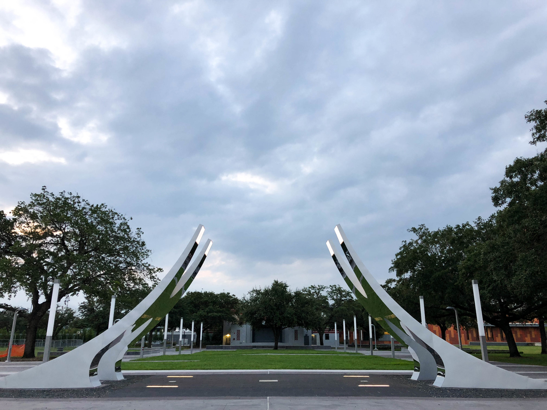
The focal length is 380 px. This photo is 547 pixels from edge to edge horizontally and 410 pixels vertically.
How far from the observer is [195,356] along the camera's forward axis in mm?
26453

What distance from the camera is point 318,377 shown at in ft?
42.4

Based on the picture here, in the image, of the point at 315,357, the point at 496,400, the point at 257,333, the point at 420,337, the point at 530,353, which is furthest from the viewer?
the point at 257,333

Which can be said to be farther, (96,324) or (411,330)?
(96,324)

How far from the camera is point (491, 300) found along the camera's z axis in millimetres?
27062

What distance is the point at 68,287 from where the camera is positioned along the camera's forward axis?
26281mm

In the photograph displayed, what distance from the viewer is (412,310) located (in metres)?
32.0

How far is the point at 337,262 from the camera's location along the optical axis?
1299 cm

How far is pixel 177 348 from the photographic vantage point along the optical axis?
43.4m

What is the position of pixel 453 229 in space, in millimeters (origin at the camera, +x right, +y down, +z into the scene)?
(13873, 1904, 29422)

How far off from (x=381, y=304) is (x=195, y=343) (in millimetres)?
48822

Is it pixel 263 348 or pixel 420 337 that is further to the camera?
pixel 263 348

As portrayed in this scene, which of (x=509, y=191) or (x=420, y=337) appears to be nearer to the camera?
(x=420, y=337)

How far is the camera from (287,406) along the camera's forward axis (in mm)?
7633

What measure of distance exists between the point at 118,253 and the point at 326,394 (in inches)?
898

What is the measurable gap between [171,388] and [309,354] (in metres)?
19.8

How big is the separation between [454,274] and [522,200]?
1182 centimetres

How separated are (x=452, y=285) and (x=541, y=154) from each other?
41.4 feet

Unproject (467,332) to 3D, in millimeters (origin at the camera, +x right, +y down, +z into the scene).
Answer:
(29394, 19276, 57844)

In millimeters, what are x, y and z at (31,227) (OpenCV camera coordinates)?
(-16581, 1546, 26219)

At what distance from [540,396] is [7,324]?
223 ft

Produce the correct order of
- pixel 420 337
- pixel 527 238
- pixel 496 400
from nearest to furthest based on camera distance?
pixel 496 400, pixel 420 337, pixel 527 238

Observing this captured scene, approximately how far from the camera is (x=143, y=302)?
37.0 ft
